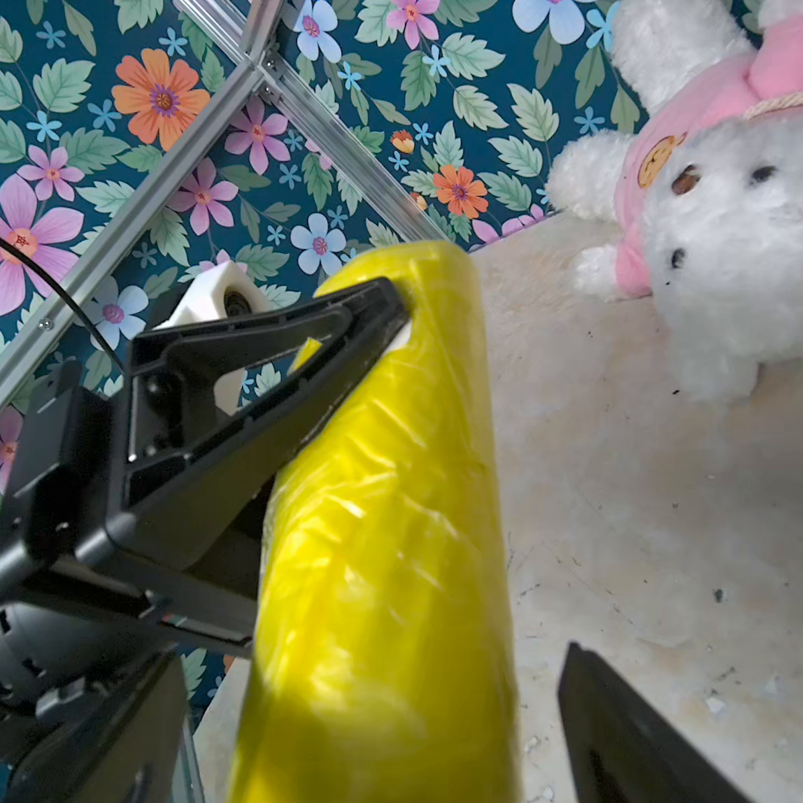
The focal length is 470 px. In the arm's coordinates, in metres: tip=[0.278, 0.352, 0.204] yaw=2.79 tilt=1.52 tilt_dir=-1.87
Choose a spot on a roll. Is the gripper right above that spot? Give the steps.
Roll: at (385, 544)
Where the gripper would land: below the picture
Offset right in the picture ≈ 0.017 m
Offset up in the picture ≈ 0.012 m
Picture right, in the arm's axes = (cos(yaw), sin(yaw)) = (cos(2.79), sin(2.79)) = (-0.939, 0.344)
Picture up, in the arm's axes = (-sin(yaw), cos(yaw)) = (-0.344, -0.939)
Move = offset right * picture right + offset up * picture up = 0.017 * (-0.939, 0.344) + 0.012 * (-0.344, -0.939) = (-0.020, -0.005) m
New position = tip + move = (0.278, 0.352) + (-0.020, -0.005) = (0.258, 0.347) m
Length of the move = sqrt((-0.020)^2 + (-0.005)^2) = 0.021 m
Lined up (within 0.02 m)? 0.021 >= 0.02, so no
